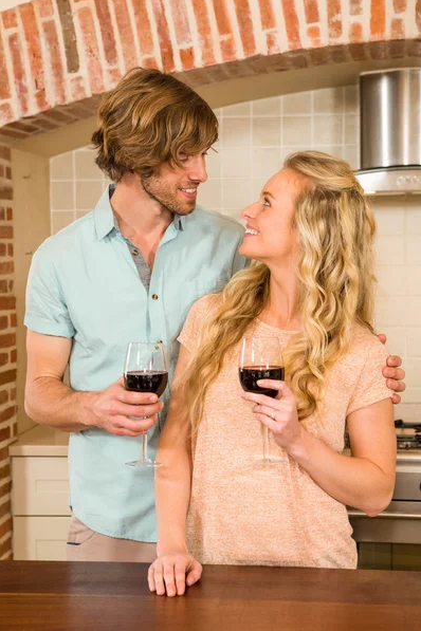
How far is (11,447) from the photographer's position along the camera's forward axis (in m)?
3.60

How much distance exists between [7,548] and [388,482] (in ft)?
7.26

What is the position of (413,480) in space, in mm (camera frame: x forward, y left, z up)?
(3182, -752, -612)

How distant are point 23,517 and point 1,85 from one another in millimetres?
1777

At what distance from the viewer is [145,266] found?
7.75 ft

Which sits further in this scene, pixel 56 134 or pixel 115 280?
pixel 56 134

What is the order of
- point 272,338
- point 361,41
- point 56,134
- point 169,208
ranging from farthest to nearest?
point 56,134 → point 361,41 → point 169,208 → point 272,338

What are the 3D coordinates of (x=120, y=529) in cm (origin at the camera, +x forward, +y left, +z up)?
(232, 24, -58)

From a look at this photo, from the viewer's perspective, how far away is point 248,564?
1850 millimetres

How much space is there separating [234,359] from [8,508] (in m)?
1.94

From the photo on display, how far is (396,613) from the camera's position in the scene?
1478mm

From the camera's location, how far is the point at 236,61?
10.7 ft

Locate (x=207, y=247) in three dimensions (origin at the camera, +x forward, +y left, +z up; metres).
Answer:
(2.43, 0.01, 0.19)

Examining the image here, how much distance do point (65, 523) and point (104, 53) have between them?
1904mm

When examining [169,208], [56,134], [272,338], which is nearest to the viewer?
[272,338]

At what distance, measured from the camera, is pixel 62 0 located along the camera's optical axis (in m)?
3.28

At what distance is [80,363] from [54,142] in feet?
6.00

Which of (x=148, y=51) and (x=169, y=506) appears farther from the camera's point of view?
(x=148, y=51)

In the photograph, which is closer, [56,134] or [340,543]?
[340,543]

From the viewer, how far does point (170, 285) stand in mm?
2322

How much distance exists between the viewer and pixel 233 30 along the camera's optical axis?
10.6 feet

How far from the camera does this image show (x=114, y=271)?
2342 millimetres

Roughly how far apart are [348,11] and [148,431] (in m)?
1.80
